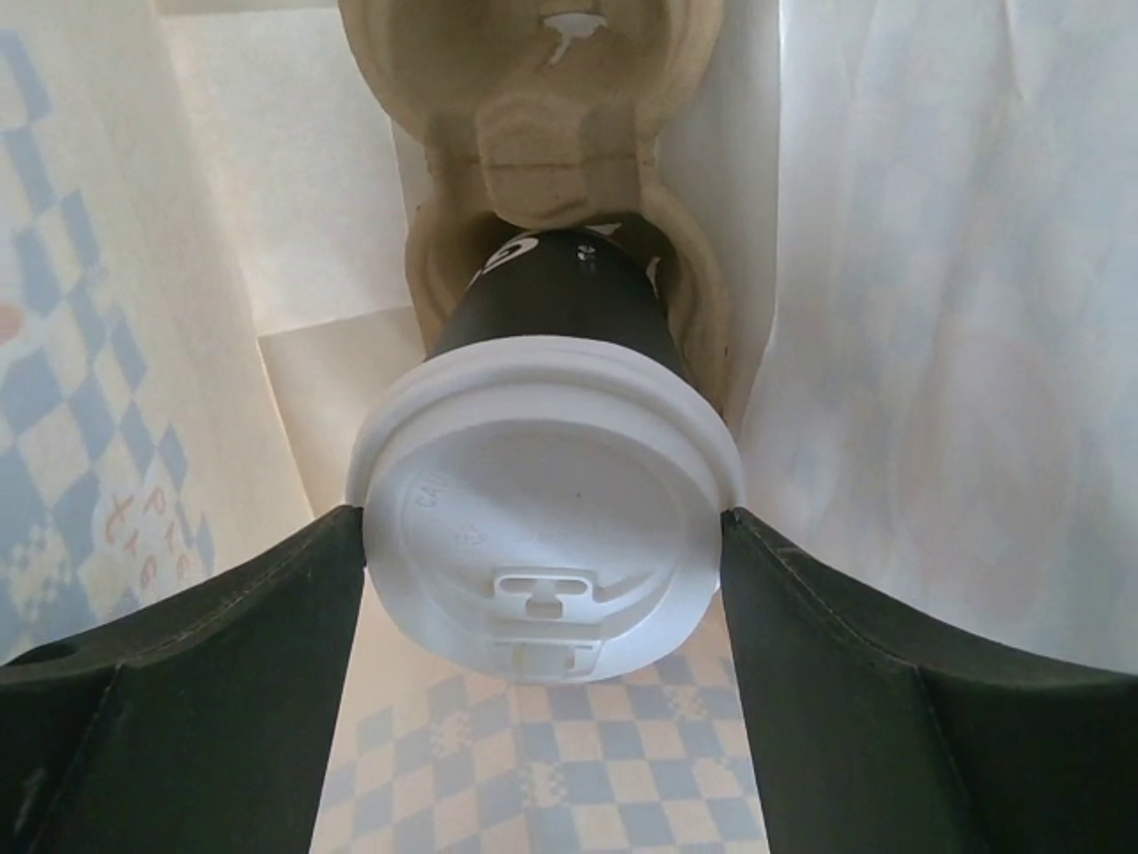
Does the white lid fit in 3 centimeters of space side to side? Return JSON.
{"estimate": false}
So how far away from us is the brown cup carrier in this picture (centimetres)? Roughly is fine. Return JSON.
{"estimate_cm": 18}
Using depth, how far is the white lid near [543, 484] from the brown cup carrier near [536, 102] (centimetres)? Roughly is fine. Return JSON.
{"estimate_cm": 11}
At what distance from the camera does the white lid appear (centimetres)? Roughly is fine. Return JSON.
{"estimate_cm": 13}
